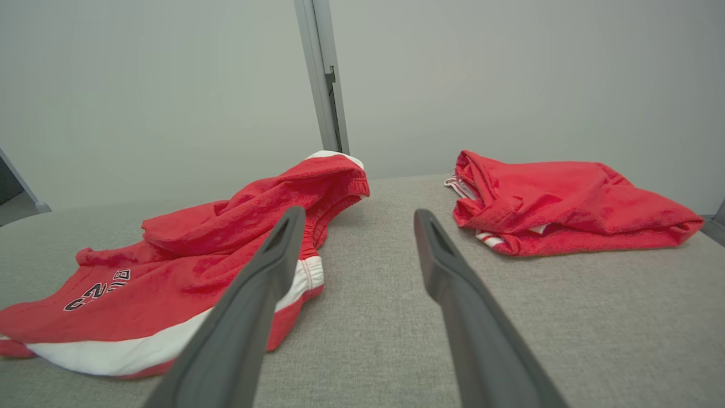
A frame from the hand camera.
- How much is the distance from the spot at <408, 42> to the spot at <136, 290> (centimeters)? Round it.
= 59
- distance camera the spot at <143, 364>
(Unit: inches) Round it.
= 7
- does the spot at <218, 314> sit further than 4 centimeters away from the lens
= Yes.
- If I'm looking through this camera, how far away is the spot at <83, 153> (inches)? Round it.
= 30
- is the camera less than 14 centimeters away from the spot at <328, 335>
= No.
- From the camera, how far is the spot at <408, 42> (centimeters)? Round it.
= 56
